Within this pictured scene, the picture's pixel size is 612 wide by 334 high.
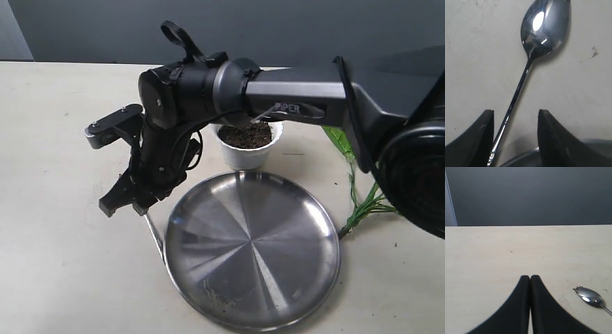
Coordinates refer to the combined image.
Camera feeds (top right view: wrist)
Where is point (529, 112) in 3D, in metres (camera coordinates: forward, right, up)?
(0.169, 0.001, -0.028)

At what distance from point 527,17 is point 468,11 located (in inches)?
2.42

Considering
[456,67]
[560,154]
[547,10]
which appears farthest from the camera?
[456,67]

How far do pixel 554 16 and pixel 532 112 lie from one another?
0.09 m

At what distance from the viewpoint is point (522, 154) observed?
163 millimetres

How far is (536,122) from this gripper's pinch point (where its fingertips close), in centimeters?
5.2

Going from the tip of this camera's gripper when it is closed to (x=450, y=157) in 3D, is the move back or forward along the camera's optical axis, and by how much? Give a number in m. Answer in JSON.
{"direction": "back", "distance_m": 0.058}

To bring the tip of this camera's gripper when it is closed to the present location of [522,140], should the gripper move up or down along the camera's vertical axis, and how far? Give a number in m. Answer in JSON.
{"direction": "down", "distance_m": 0.029}

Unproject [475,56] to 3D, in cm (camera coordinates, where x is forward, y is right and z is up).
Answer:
(16.7, -5.3, 2.7)

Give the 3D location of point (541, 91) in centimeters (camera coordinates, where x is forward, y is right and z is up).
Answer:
(16.7, 1.2, -0.7)

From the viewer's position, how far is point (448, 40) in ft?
0.55

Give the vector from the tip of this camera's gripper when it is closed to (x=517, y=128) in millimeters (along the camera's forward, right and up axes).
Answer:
(49, -3, -17)

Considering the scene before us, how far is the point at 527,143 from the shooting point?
169mm

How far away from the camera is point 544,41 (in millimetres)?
147

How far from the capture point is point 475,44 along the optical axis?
166 mm

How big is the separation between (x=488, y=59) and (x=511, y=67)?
25mm

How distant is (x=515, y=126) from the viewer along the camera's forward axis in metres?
0.17

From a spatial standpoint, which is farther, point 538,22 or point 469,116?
point 469,116

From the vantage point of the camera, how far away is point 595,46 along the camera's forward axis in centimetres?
16.2

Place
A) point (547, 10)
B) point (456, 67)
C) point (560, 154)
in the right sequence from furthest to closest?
1. point (456, 67)
2. point (547, 10)
3. point (560, 154)

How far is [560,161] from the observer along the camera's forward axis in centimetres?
7.1

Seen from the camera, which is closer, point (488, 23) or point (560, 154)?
point (560, 154)

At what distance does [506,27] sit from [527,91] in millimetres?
66

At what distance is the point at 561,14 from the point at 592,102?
0.277 ft

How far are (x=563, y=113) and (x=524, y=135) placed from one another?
43 millimetres

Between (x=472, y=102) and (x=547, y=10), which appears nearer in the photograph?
(x=547, y=10)

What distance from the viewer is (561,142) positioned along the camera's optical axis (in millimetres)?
79
